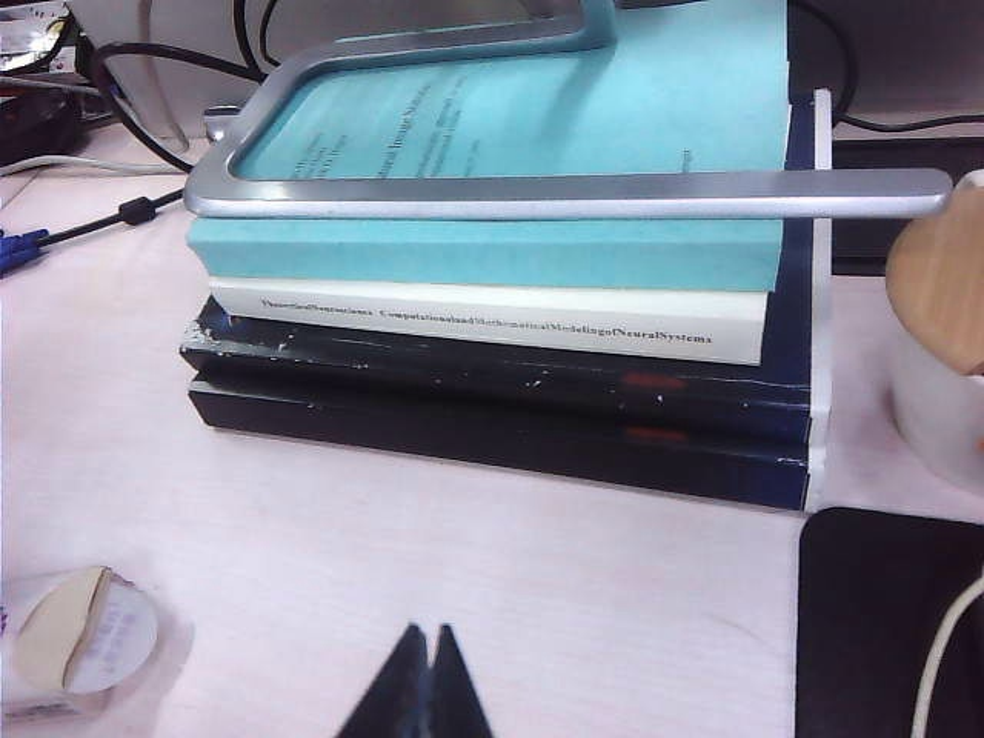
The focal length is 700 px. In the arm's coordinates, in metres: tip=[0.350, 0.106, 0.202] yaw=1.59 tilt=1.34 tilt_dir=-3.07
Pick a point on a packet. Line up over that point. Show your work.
Packet: at (69, 637)
Spot straight below the gripper: below the picture
Gap right in the picture ≈ -0.195 m
Gap up in the picture ≈ 0.073 m
Picture right, in the arm's axes = (cos(yaw), sin(yaw)) = (cos(1.59), sin(1.59)) = (-0.019, 1.000)
Picture up, in the arm's axes = (-sin(yaw), cos(yaw)) = (-1.000, -0.019)
Move = gap right × picture right + gap up × picture up = -0.195 × (-0.019, 1.000) + 0.073 × (-1.000, -0.019) = (-0.069, -0.196) m
Target = tip + move = (0.350, 0.106) + (-0.069, -0.196) = (0.281, -0.090) m
Distance to move = √((-0.069)² + (-0.196)²) = 0.208 m
Lined up before the move (within 0.02 m)? 0.208 ≥ 0.02, so no
